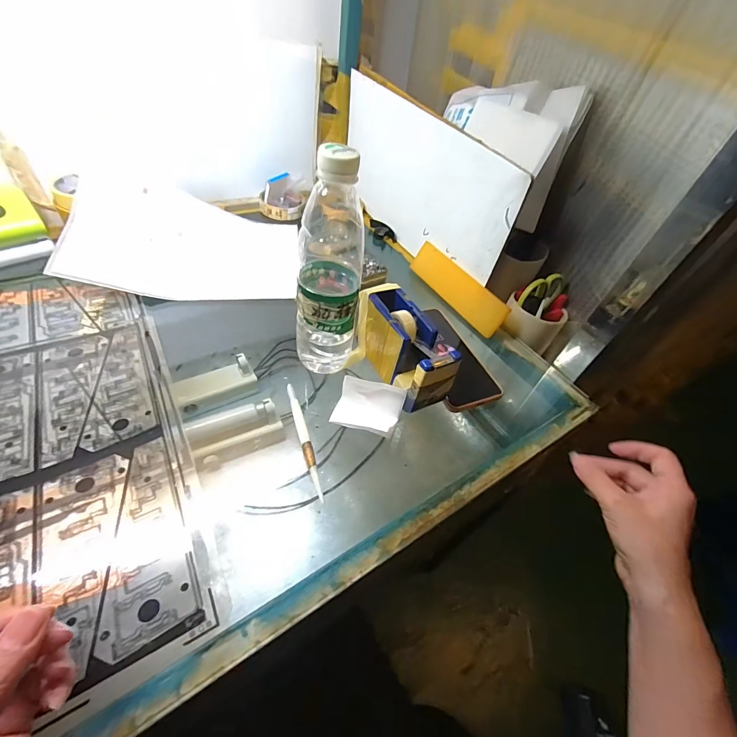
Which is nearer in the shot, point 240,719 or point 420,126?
point 240,719

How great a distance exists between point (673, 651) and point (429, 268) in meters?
0.498

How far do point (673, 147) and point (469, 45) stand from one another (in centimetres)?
39.7

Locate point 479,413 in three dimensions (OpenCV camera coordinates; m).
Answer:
(0.192, 0.078, 0.615)

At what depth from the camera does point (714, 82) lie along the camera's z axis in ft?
1.112

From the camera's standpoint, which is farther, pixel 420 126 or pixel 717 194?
pixel 420 126

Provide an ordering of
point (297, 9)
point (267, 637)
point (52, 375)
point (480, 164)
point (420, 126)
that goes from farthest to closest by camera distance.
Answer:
point (297, 9) → point (420, 126) → point (480, 164) → point (52, 375) → point (267, 637)

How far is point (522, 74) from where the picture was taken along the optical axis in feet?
1.708

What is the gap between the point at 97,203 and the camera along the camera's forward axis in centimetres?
47.1

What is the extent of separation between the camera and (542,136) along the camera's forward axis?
1.449 ft

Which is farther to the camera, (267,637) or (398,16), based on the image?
(398,16)

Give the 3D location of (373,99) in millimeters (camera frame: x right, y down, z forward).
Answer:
(8, -445, 587)

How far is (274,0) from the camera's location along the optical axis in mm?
675

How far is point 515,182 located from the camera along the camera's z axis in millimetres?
415

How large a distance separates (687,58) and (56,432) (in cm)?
71.0

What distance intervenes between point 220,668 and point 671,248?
1.664ft

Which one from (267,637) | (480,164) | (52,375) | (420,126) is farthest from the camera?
(420,126)

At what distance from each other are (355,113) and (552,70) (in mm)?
321

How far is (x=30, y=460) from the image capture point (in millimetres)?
311

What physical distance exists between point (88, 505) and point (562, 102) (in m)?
0.680

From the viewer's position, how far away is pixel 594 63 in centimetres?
43.5

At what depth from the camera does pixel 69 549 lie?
0.268 meters

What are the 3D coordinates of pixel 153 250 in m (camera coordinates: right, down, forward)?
(-0.297, -0.162, 0.490)
